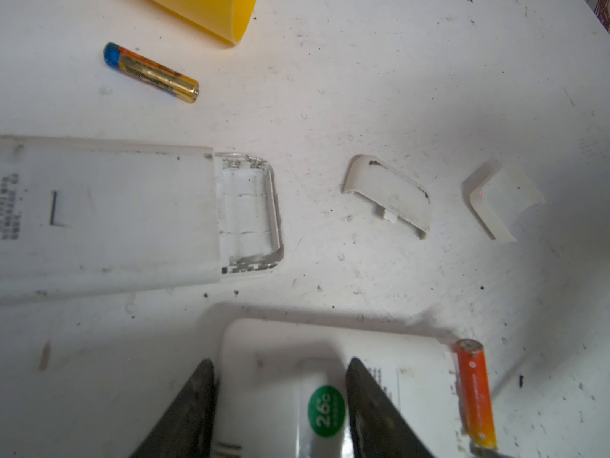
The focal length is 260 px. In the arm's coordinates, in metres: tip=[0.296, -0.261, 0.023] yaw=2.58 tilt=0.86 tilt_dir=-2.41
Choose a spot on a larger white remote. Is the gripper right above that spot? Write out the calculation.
Larger white remote: at (73, 214)
Where the gripper would land: (276, 372)
Gap right in the picture ~ -0.074 m
Gap up in the picture ~ 0.049 m
Picture right, in the arm's axes = (cos(yaw), sin(yaw)) = (cos(2.58), sin(2.58)) = (-0.846, 0.533)
Picture up, in the arm's axes = (-sin(yaw), cos(yaw)) = (-0.533, -0.846)
Move = gap right * picture right + gap up * picture up = -0.074 * (-0.846, 0.533) + 0.049 * (-0.533, -0.846) = (0.036, -0.081) m
Goal = tip + move = (0.296, -0.261) + (0.036, -0.081) = (0.332, -0.342) m
Length of the move = sqrt(0.036**2 + (-0.081)**2) = 0.089 m
Lined up (within 0.02 m)? 0.089 >= 0.02, so no
